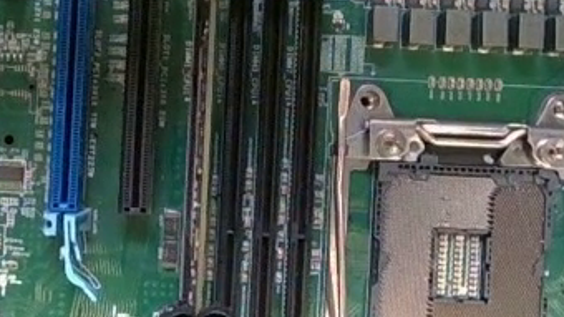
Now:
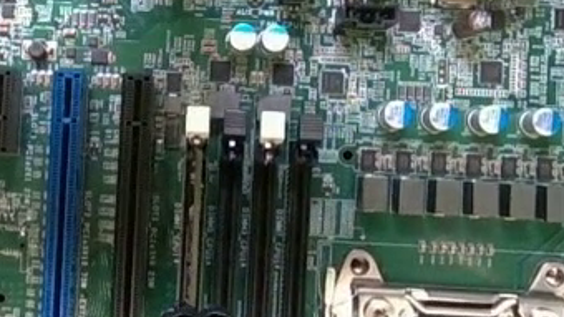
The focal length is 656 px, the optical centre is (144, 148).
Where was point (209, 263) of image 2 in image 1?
[220, 100]
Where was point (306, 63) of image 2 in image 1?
out of view
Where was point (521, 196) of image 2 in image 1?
[530, 29]
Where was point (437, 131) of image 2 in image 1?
out of view
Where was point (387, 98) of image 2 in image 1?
out of view
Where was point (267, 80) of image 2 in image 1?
out of view
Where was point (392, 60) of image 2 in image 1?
out of view
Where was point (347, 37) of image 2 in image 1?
out of view
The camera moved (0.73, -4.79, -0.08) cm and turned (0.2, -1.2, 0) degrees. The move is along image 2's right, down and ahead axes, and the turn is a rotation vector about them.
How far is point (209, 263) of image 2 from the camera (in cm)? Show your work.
Match in image 1: (220, 100)
Lens distortion: small
Corrected for the turn = (220, 100) rotated by (-0.2, 1.2, 0) degrees = (234, 102)
Disparity in y = 102 − 263 = -161 px
Pixels from centre = 102 − 148 = -46 px
Depth = (focal length × move down − pixels from centre × move ahead) / disparity = (656 × (-4.79) − (-46) × (-0.08)) / (-161) = (-3142.24 − 3.68) / (-161) = -3145.92 / (-161) = 19.5 cm
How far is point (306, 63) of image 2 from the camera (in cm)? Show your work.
Match in image 1: out of view, so can't triangulate
Depth by eye ≈ 19.5 cm
